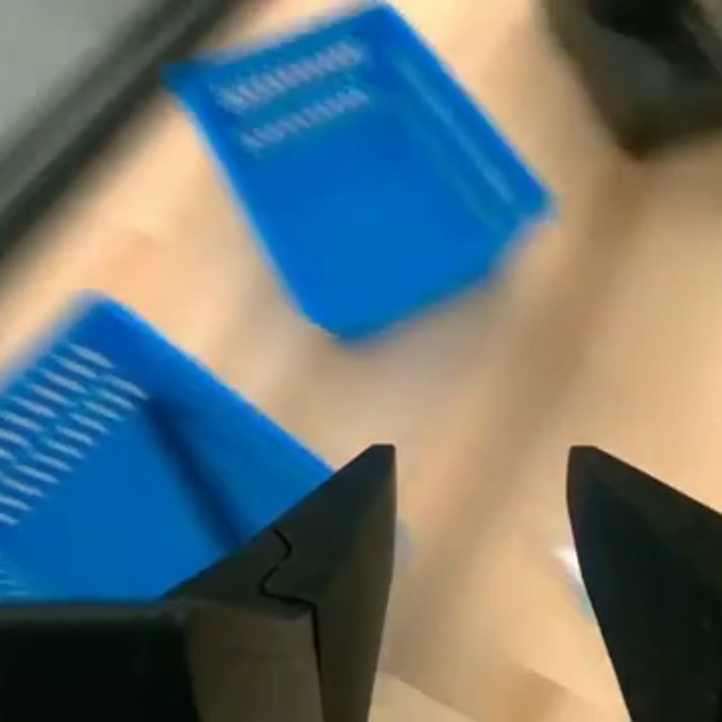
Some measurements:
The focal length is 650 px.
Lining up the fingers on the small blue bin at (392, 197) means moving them 2.9 centimetres to the left and 2.4 centimetres up.
